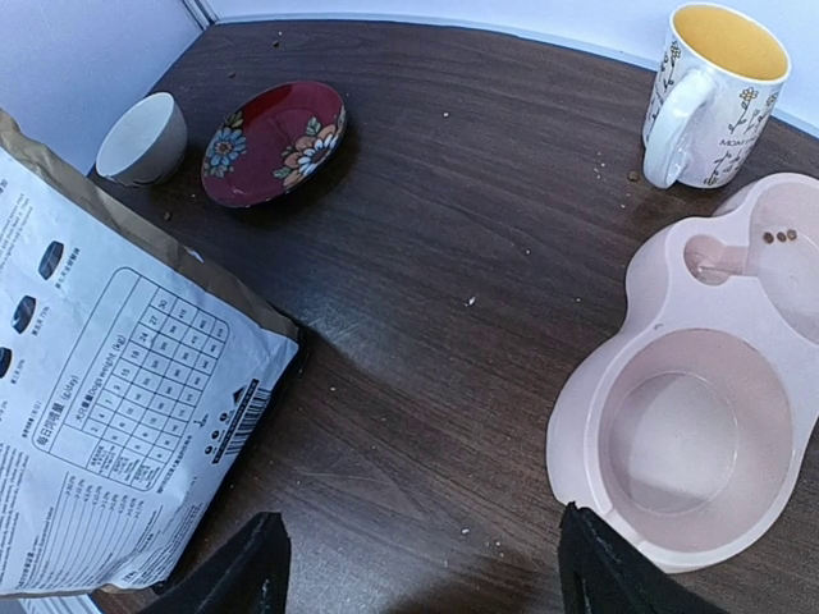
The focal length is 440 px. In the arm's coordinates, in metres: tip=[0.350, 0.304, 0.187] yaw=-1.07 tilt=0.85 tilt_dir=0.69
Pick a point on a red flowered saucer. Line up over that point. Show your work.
Red flowered saucer: at (283, 134)
Where the gripper would land: (482, 502)
Offset right in the picture ≈ -0.166 m
Offset up in the picture ≈ 0.323 m
Picture right, in the arm's axes = (cos(yaw), sin(yaw)) = (cos(-1.07), sin(-1.07)) = (0.480, -0.877)
Picture up, in the arm's axes = (-sin(yaw), cos(yaw)) = (0.877, 0.480)
Move = offset right × picture right + offset up × picture up = -0.166 × (0.480, -0.877) + 0.323 × (0.877, 0.480) = (0.204, 0.301) m
New position = tip + move = (0.350, 0.304) + (0.204, 0.301) = (0.554, 0.605) m
Length of the move = √(0.204² + 0.301²) = 0.364 m
Lined up to begin with (within 0.02 m)? 0.364 ≥ 0.02, so no
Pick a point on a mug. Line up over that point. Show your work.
Mug: at (723, 70)
Where the gripper would land: (482, 502)
Offset right in the picture ≈ 0.171 m
Offset up in the picture ≈ 0.206 m
Picture right, in the arm's axes = (cos(yaw), sin(yaw)) = (cos(-1.07), sin(-1.07)) = (0.480, -0.877)
Picture up, in the arm's axes = (-sin(yaw), cos(yaw)) = (0.877, 0.480)
Move = offset right × picture right + offset up × picture up = 0.171 × (0.480, -0.877) + 0.206 × (0.877, 0.480) = (0.263, -0.051) m
New position = tip + move = (0.350, 0.304) + (0.263, -0.051) = (0.613, 0.253) m
Length of the move = √(0.263² + (-0.051)²) = 0.268 m
Lined up to begin with (within 0.02 m)? 0.268 ≥ 0.02, so no
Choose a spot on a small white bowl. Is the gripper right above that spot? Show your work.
Small white bowl: at (158, 134)
Where the gripper would land: (482, 502)
Offset right in the picture ≈ -0.285 m
Offset up in the picture ≈ 0.316 m
Picture right, in the arm's axes = (cos(yaw), sin(yaw)) = (cos(-1.07), sin(-1.07)) = (0.480, -0.877)
Picture up, in the arm's axes = (-sin(yaw), cos(yaw)) = (0.877, 0.480)
Move = offset right × picture right + offset up × picture up = -0.285 × (0.480, -0.877) + 0.316 × (0.877, 0.480) = (0.140, 0.402) m
New position = tip + move = (0.350, 0.304) + (0.140, 0.402) = (0.490, 0.706) m
Length of the move = √(0.140² + 0.402²) = 0.426 m
Lined up (within 0.02 m)? 0.426 ≥ 0.02, so no
